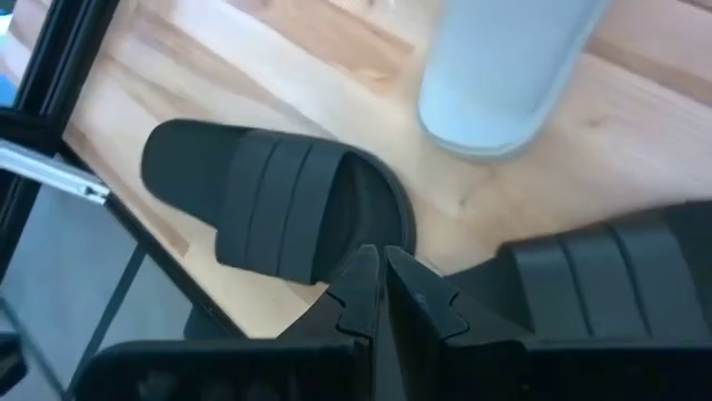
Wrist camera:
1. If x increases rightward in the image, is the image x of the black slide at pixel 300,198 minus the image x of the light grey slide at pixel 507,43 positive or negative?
Negative
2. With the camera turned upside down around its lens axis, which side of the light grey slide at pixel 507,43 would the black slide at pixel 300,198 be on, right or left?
Right
